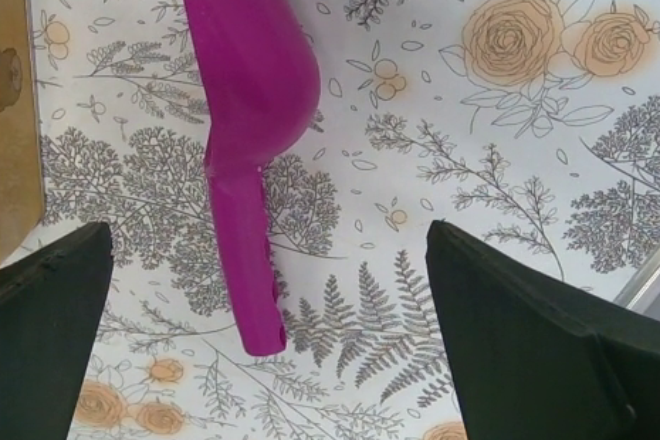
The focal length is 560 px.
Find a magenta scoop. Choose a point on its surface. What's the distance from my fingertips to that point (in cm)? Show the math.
Where the fingertips would meet: at (269, 235), depth ≈ 14.9 cm
Magenta scoop: at (256, 61), depth ≈ 18.9 cm
Forward = object depth − fingertip depth = 18.9 − 14.9 = 4.0 cm
Right of the fingertips ≈ -0.5 cm
Down from the fingertips ≈ -5.4 cm
Total distance = √(forward² + right² + down²) = √(4.0² + (-0.5)² + (-5.4)²) = 6.7 cm
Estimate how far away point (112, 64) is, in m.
0.244
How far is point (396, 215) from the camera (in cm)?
26.4
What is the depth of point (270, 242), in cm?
27.6
